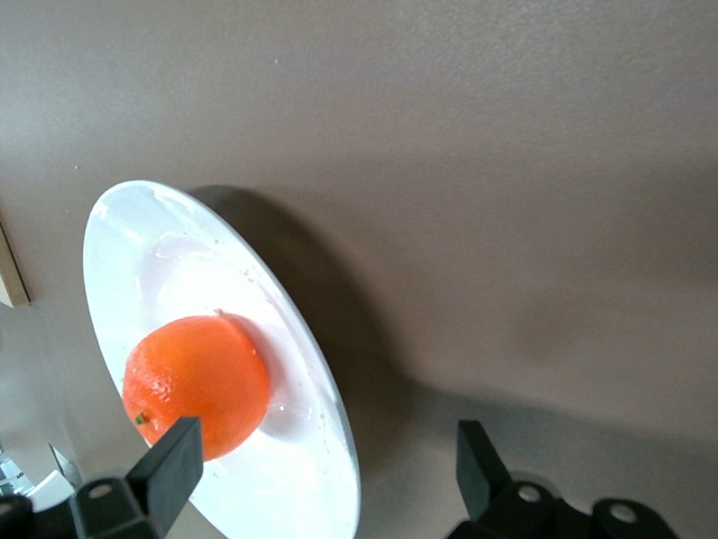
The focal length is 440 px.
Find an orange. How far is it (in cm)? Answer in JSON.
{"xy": [198, 365], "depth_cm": 20.5}
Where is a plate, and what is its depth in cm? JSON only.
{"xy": [163, 261], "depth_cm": 25.5}
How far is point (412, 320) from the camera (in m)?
0.17
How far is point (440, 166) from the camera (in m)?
0.14
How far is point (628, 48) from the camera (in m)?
0.10
